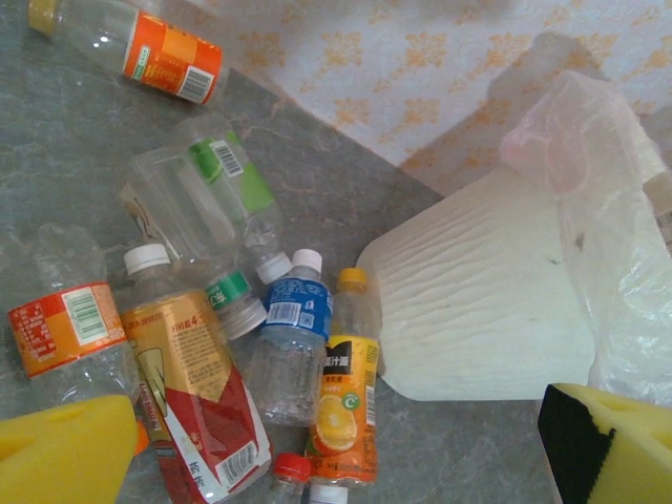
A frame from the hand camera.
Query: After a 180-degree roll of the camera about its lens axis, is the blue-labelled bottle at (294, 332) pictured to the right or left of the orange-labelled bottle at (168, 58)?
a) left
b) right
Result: a) left
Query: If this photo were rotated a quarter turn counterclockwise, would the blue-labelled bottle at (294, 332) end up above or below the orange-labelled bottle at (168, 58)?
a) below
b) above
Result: b) above
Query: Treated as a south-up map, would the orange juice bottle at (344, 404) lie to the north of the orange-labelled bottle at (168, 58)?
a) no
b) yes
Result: b) yes
